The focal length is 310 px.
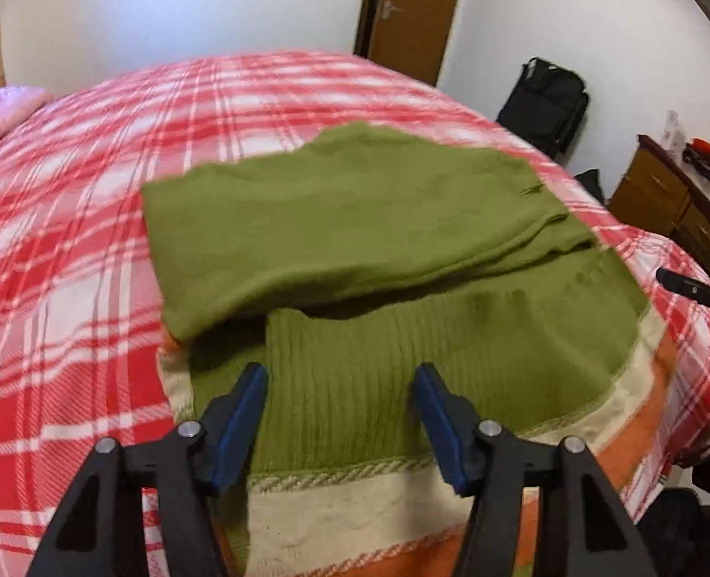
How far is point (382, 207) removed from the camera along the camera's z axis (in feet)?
0.744

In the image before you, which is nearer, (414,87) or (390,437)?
(390,437)

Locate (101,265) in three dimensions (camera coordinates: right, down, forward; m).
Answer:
(-0.174, -0.016, 0.157)

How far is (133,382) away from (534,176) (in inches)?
17.23

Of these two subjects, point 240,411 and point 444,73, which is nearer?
point 240,411

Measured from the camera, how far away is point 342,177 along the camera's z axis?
0.835ft

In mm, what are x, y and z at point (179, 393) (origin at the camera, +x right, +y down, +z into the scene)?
(-77, 47, 113)

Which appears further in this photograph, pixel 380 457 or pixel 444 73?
pixel 444 73

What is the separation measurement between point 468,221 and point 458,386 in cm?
14.3

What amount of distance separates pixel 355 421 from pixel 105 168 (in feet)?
1.205

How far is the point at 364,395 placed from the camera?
118 millimetres

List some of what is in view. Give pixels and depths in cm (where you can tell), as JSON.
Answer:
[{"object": "wooden dresser", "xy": [668, 195]}, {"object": "brown door", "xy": [414, 6]}, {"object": "green knit sweater", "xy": [374, 245], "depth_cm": 17.9}, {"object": "black bag", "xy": [546, 100], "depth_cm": 141.3}]

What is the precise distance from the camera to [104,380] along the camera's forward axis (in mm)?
111

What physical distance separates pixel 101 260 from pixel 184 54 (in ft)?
7.058

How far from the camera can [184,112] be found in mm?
348

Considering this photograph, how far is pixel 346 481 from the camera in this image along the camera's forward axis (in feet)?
0.340

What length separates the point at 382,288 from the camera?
16.0 cm

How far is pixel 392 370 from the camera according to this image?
0.415 ft
